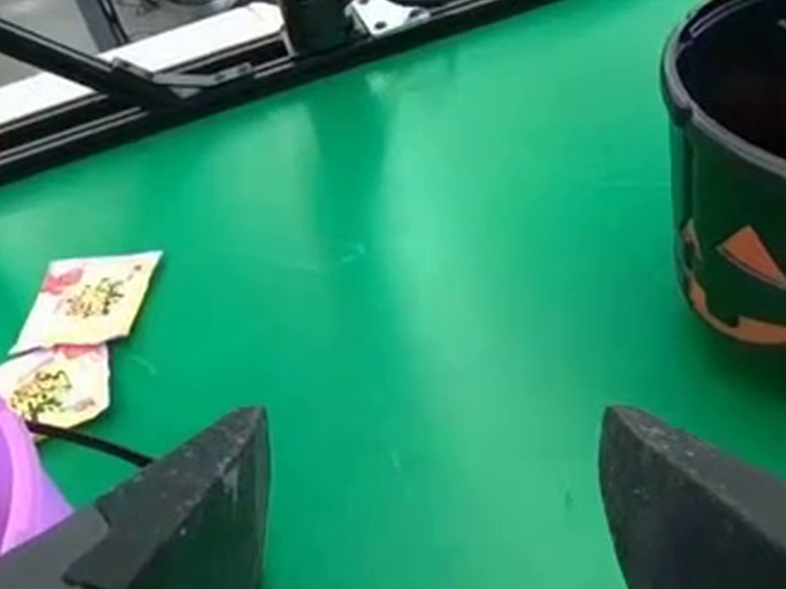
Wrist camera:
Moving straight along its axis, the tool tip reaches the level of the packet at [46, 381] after 0.311 m.
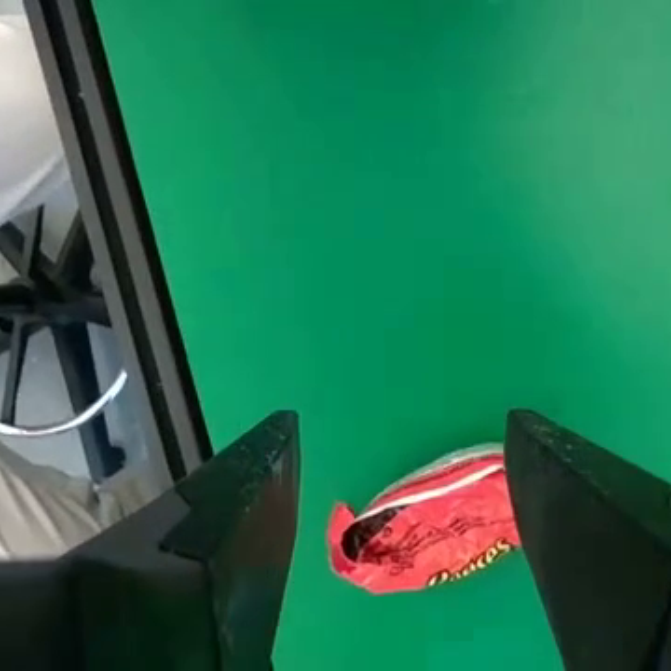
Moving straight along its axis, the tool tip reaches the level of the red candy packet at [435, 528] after 0.044 m.
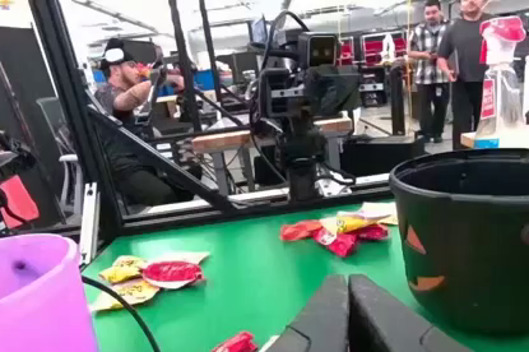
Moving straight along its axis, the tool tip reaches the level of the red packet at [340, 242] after 0.420 m.
